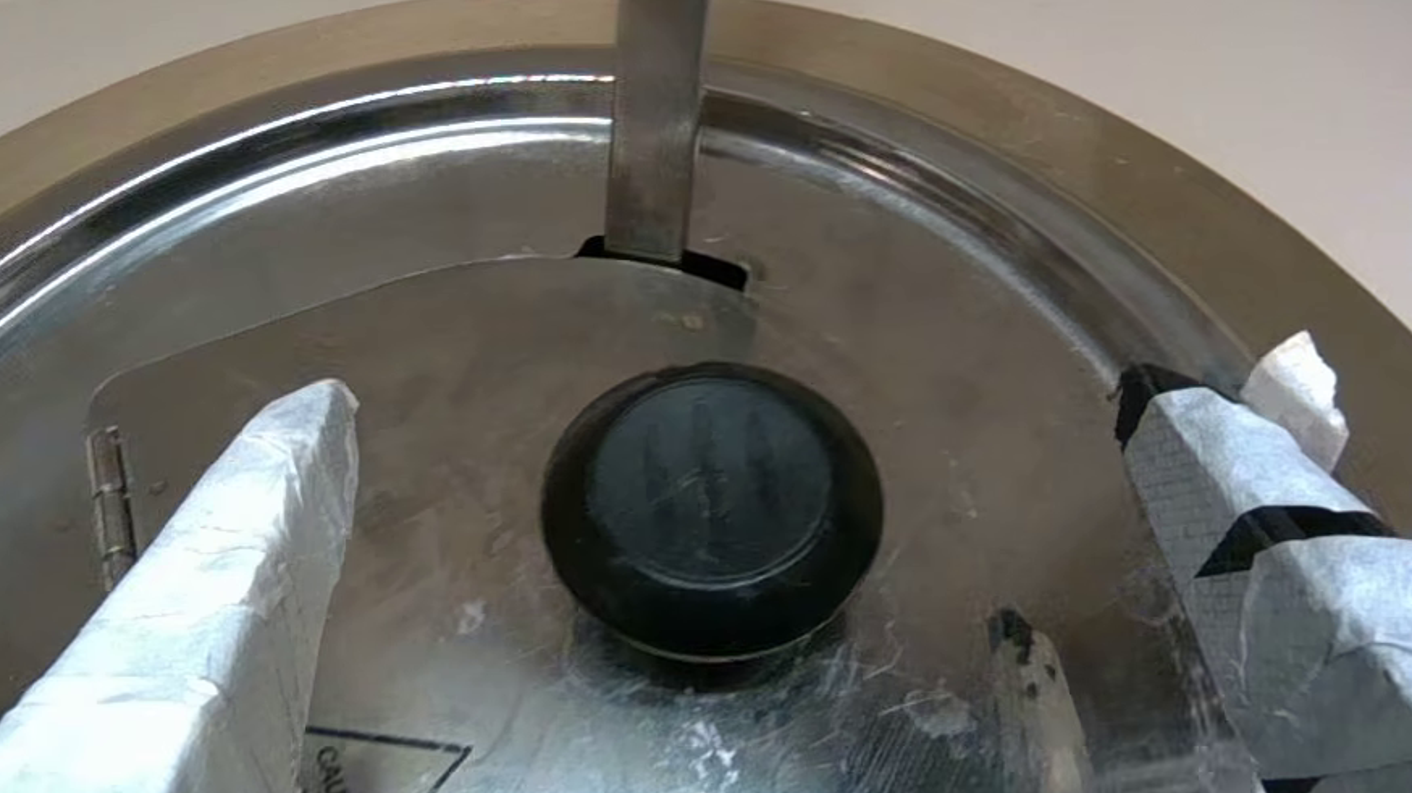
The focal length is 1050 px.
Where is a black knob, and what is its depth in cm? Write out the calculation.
Position in the image: (710, 491)
Opposite edges: (688, 368), (736, 659)
Span in pixels = sqrt((736 - 688)^2 + (659 - 368)^2) = 295 px
Physical span ≈ 3.8 cm
Distance from the camera = focal length * physical span / span in pixels = 1050 * 3.8 / 295 = 13.5 cm
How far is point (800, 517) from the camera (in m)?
0.125
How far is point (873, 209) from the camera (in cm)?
18.4
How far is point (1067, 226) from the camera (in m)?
0.173
